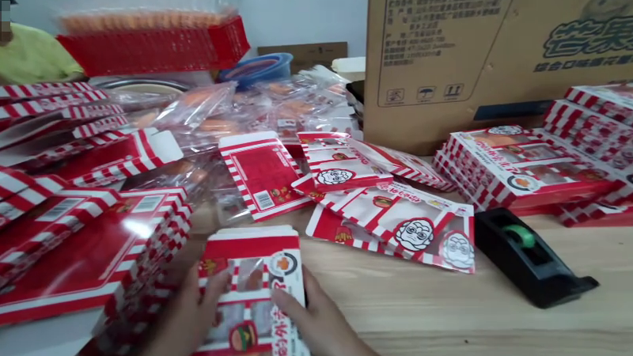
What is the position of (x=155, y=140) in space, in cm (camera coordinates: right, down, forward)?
(-32.2, -9.9, 48.7)

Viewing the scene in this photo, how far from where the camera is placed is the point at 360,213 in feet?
1.34

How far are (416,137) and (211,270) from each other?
501mm

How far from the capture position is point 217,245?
360mm

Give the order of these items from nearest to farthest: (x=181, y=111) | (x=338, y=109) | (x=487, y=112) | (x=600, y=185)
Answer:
(x=600, y=185)
(x=487, y=112)
(x=181, y=111)
(x=338, y=109)

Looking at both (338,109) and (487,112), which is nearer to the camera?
(487,112)

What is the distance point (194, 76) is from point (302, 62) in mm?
1295

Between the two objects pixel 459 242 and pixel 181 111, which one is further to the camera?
pixel 181 111

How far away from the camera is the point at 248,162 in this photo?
48.7 cm

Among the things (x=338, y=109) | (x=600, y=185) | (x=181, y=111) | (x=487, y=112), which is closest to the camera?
(x=600, y=185)

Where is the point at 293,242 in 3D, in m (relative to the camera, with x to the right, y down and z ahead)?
(-0.034, 0.122, 0.382)

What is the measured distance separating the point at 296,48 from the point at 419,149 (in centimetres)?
167.2

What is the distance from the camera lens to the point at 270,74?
2.671 feet

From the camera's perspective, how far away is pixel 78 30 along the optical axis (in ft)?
1.92

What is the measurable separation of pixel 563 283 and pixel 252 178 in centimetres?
47.6

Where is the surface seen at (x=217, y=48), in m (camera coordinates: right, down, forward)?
(-0.286, -0.497, 0.660)

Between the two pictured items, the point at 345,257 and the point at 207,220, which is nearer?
the point at 345,257

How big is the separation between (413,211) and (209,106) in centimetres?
51.2

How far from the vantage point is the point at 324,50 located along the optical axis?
5.555 ft

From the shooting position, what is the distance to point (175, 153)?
0.45 meters

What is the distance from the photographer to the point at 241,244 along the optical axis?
366mm

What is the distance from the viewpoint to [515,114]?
508mm

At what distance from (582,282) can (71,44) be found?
1.20 metres
